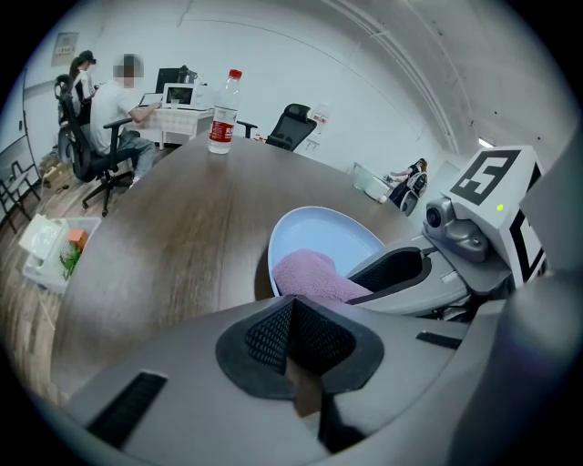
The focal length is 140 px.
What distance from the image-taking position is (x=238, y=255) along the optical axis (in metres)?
0.16

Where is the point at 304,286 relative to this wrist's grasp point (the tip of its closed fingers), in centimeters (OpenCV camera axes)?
(0.3, -0.5, 0.2)

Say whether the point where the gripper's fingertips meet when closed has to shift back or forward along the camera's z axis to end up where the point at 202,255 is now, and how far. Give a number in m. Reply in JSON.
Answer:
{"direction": "forward", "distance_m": 0.034}

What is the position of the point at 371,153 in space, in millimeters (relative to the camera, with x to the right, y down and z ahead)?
(1677, -1635, 2473)

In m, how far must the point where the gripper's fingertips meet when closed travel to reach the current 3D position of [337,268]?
0.11

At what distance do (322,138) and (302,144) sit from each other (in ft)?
1.24

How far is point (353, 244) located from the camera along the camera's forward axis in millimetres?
263

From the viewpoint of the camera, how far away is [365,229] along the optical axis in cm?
27.2

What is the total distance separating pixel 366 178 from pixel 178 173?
77.0 cm

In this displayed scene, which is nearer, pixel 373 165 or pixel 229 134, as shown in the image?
pixel 229 134

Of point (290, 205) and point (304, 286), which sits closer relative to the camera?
point (304, 286)

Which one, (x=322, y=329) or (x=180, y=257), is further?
(x=180, y=257)

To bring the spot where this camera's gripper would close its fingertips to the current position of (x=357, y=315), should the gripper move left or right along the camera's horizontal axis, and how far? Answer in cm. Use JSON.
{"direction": "right", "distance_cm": 2.9}

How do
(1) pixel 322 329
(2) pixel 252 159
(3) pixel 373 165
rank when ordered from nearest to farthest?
1. (1) pixel 322 329
2. (2) pixel 252 159
3. (3) pixel 373 165

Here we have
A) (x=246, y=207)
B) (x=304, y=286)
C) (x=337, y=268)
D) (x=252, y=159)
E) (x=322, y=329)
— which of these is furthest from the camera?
(x=252, y=159)

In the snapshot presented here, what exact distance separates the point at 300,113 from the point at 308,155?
1161 millimetres

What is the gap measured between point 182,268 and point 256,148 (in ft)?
1.70

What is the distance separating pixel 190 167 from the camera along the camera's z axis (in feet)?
0.83

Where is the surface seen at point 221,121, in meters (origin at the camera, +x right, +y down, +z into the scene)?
(-0.184, -0.285, 0.281)

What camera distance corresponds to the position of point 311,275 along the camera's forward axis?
0.390ft

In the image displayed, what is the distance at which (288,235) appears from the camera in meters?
0.20

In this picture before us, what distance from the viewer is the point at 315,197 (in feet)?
1.20

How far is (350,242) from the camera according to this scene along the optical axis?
26.4cm

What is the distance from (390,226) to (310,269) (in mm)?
512

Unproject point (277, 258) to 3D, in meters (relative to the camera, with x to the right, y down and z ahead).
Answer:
(-0.018, 0.034, 0.163)

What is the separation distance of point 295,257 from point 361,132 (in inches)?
124.87

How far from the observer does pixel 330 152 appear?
2.41 meters
